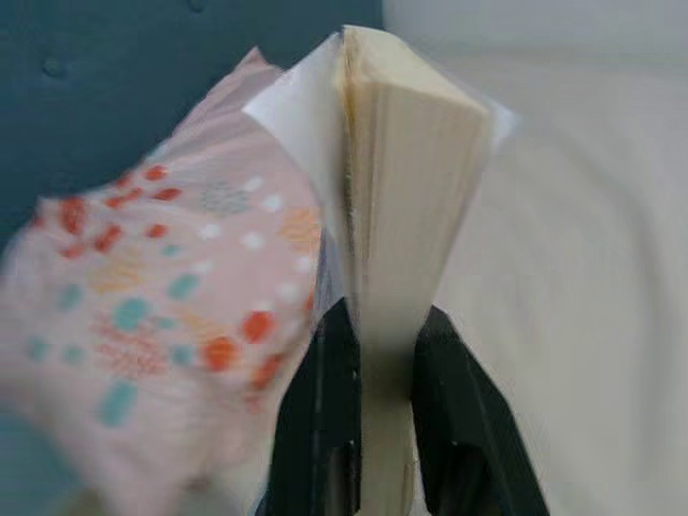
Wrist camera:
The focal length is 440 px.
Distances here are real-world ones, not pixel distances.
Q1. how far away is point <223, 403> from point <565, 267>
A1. 35.5 centimetres

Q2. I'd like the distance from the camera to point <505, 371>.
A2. 37.9 centimetres

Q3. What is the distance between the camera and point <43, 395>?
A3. 37.5 centimetres

